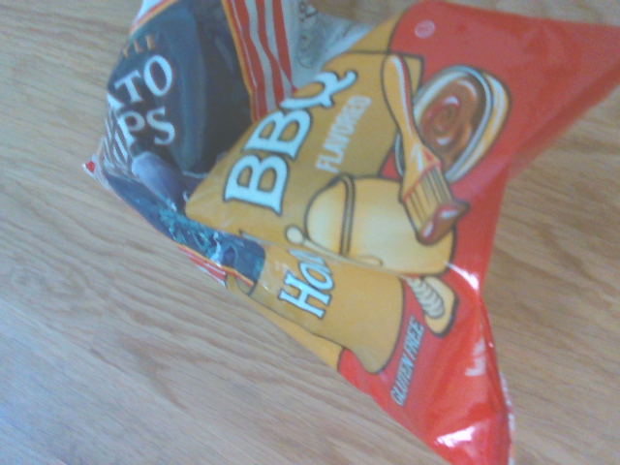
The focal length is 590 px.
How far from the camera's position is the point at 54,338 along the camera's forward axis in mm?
246

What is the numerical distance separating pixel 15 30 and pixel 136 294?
0.122 metres

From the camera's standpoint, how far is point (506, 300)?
0.183 meters

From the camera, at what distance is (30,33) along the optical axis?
243mm

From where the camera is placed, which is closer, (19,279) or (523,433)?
(523,433)

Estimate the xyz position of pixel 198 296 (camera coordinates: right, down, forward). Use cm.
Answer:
(-4.3, 2.6, 22.1)

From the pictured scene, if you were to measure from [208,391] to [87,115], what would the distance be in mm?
118

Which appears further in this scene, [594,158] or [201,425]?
[201,425]

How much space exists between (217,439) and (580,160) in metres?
0.158

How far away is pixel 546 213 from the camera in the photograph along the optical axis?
0.179 meters

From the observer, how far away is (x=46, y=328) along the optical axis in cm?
24.7

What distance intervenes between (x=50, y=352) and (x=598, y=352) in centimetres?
20.6

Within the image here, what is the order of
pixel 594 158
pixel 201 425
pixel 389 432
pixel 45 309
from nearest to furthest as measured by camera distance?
pixel 594 158
pixel 389 432
pixel 201 425
pixel 45 309

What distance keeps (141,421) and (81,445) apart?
0.105ft

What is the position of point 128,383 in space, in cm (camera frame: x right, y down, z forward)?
(-7.2, 6.2, 23.4)

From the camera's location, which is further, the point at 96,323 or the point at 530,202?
the point at 96,323

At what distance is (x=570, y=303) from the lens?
0.177m

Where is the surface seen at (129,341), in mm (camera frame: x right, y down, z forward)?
(-72, 45, 233)

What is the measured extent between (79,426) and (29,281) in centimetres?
6.4

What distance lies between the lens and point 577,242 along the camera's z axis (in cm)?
17.6

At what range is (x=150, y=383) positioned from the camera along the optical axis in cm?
23.0

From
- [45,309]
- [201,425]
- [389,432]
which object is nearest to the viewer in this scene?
[389,432]

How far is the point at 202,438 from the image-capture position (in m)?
0.222
